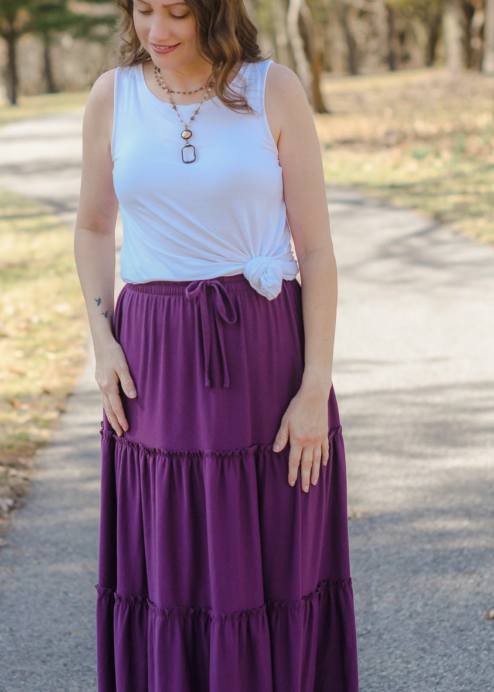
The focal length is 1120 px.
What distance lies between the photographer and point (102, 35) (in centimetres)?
4175

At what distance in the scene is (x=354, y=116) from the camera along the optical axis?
70.9ft

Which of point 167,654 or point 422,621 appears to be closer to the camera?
point 167,654

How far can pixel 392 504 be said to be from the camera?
4.79m

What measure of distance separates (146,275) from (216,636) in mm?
793

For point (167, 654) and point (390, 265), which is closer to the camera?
point (167, 654)

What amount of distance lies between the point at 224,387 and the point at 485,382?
13.8 feet

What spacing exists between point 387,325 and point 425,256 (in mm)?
2120

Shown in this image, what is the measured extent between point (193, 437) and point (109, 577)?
0.43 m

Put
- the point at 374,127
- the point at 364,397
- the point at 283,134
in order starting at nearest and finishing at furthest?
the point at 283,134
the point at 364,397
the point at 374,127

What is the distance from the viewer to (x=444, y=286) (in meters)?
8.60

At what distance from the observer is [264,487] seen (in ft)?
7.91

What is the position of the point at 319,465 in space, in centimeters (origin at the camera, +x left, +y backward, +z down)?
(-16, -246, 26)

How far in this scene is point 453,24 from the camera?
117 ft

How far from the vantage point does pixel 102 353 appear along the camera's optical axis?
254 cm

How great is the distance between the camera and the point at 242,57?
2.40m

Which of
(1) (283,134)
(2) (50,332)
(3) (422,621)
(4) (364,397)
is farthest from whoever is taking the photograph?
(2) (50,332)

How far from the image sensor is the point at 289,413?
2.41 meters

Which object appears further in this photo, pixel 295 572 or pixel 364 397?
pixel 364 397

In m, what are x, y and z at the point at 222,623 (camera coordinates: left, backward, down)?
(0.05, -2.35, 0.59)

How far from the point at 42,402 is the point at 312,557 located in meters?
4.27

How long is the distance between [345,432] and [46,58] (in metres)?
43.1

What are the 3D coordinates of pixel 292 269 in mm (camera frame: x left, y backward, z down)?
(-100, -2467, -168)
